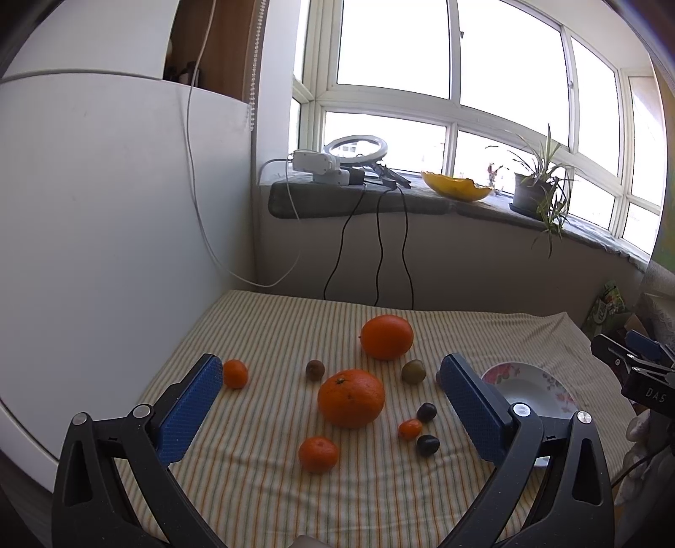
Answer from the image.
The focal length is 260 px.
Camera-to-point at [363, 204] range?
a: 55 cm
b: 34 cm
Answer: a: 55 cm
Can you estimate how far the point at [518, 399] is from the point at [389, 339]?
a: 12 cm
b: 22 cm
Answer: b: 22 cm
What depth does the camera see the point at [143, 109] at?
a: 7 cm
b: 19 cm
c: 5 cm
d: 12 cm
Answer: b: 19 cm
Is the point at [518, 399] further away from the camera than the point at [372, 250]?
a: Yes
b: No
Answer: b: No
